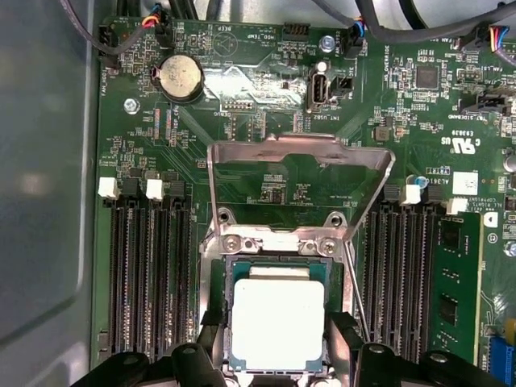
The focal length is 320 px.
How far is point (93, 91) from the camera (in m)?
0.152
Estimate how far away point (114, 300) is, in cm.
15.3
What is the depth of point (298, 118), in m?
0.158
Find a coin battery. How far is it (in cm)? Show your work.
Location: (178, 78)
Endpoints: (163, 60), (199, 96)
Size in pixels = √((199 − 163)² + (96 − 60)²) = 51 px
True size ≈ 2.3 cm
Depth = focal length × true size ÷ size in pixels = 320 × 2.3 ÷ 51 = 14.4 cm
